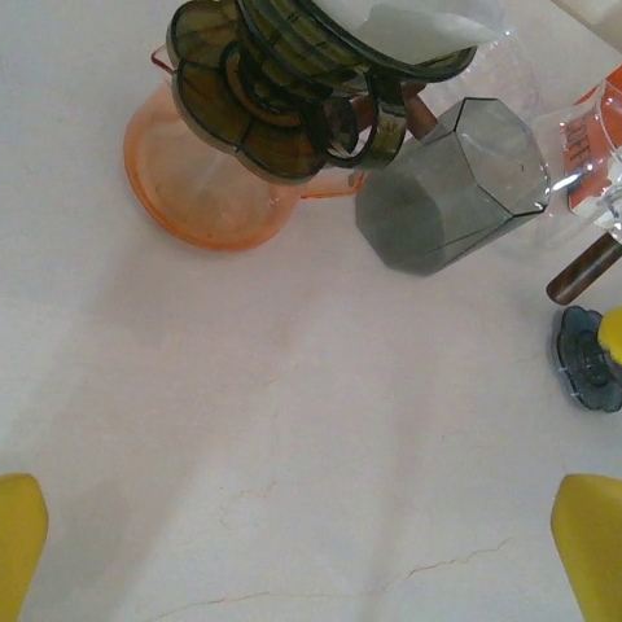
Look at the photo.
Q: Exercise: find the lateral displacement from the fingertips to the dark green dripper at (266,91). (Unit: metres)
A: left by 0.012 m
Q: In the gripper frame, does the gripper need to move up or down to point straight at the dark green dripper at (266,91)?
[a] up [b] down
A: [a]
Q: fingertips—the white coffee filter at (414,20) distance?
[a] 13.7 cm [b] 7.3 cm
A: [a]
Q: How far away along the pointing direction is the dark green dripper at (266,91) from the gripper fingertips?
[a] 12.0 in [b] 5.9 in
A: [b]
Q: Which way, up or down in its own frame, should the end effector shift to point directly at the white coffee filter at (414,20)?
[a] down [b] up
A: [b]
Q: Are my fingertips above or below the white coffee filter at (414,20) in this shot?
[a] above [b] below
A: [b]
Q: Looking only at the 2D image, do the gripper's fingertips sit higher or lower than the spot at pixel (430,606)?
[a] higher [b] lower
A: [a]
